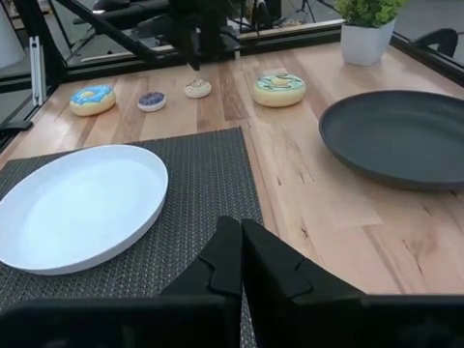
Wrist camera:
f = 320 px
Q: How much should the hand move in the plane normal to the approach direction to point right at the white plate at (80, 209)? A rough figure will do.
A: left by 16 cm / down by 10 cm
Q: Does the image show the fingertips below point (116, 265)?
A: no
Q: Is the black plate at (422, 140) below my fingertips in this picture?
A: no
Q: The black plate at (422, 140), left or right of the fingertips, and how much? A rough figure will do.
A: right by 24 cm
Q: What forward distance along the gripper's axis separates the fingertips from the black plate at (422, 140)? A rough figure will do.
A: 26 cm
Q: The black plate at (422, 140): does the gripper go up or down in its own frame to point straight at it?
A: down
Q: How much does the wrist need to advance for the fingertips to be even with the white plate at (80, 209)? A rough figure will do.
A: 22 cm
